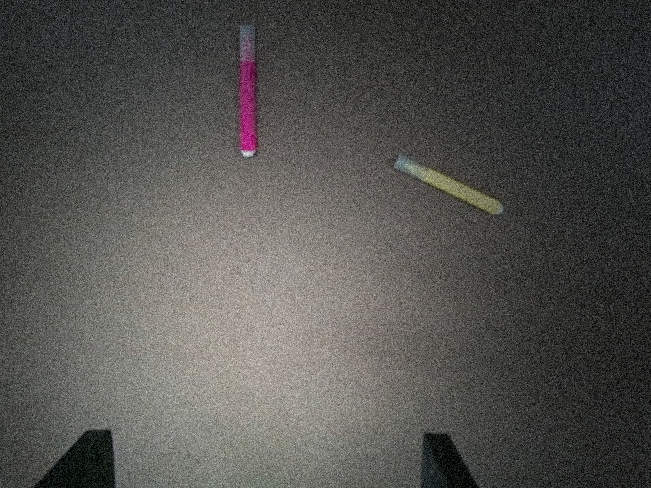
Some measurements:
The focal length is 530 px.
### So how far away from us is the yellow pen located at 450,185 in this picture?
about 0.585 metres

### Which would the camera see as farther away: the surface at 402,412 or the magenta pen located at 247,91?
the surface at 402,412

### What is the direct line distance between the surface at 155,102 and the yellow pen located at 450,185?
about 0.333 metres

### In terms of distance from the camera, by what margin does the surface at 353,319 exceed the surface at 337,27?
about 0.084 metres

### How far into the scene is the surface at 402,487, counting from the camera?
about 0.695 metres

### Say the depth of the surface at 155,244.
about 0.599 metres

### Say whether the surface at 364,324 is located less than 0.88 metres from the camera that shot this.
yes

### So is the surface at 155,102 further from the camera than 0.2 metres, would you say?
yes

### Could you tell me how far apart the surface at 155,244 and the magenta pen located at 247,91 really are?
about 0.203 metres

